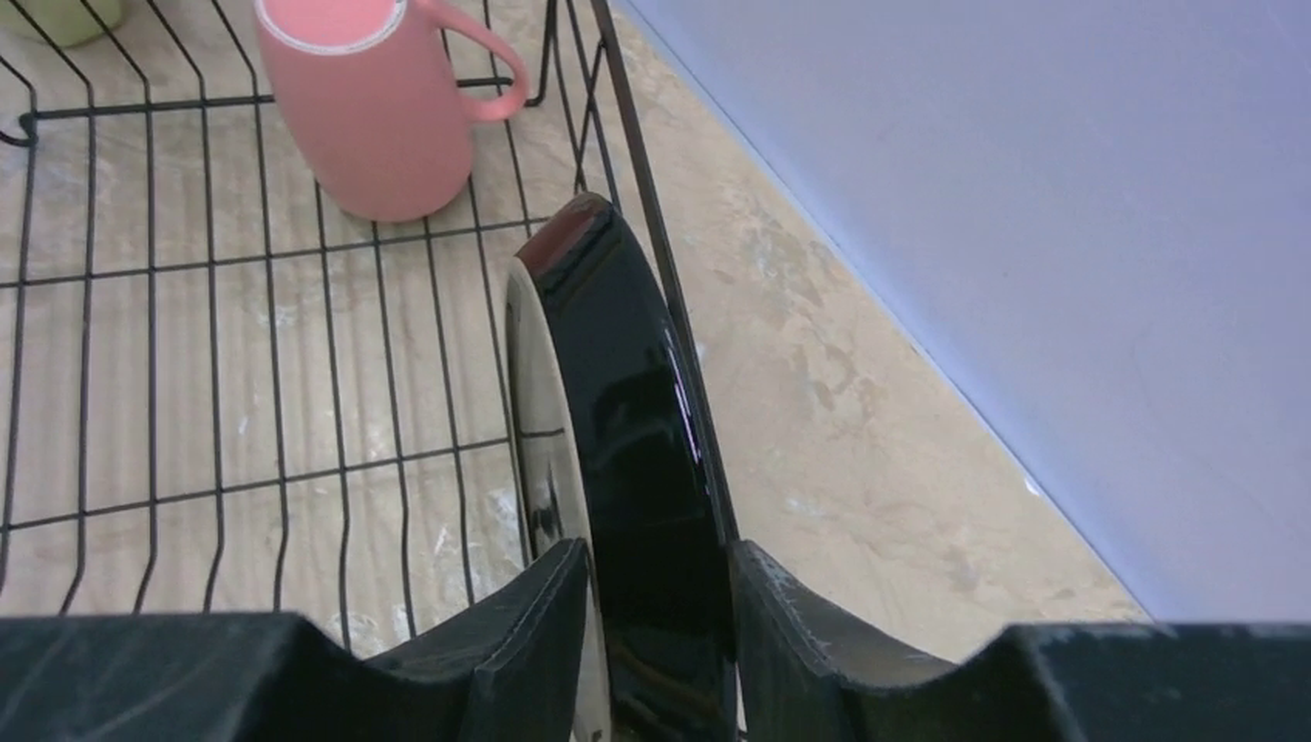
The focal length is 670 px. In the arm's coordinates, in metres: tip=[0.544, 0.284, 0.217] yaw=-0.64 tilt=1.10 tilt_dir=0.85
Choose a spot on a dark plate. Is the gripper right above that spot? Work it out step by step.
Dark plate: at (634, 404)
Spot straight below the gripper: (656, 545)
Offset right in the picture ≈ -0.008 m
Offset up in the picture ≈ 0.023 m
Picture right, in the arm's axes = (cos(yaw), sin(yaw)) = (cos(-0.64), sin(-0.64)) = (0.802, -0.597)
Picture up, in the arm's axes = (-sin(yaw), cos(yaw)) = (0.597, 0.802)
Move = offset right × picture right + offset up × picture up = -0.008 × (0.802, -0.597) + 0.023 × (0.597, 0.802) = (0.007, 0.023) m
Goal = tip + move = (0.544, 0.284) + (0.007, 0.023) = (0.551, 0.307) m
Length of the move = √(0.007² + 0.023²) = 0.024 m
Lined up (within 0.02 m)? 0.024 ≥ 0.02, so no
